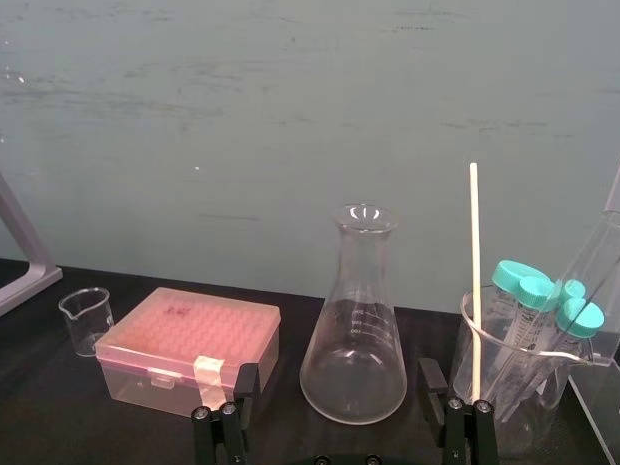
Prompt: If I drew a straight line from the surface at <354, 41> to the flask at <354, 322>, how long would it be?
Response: Approximately 43.7cm.

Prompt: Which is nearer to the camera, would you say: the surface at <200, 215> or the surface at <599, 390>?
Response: I'd say the surface at <599, 390>.

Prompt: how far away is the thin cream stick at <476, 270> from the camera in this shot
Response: Roughly 26.9cm from the viewpoint.

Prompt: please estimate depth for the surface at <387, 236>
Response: Somewhere near 24.7cm.

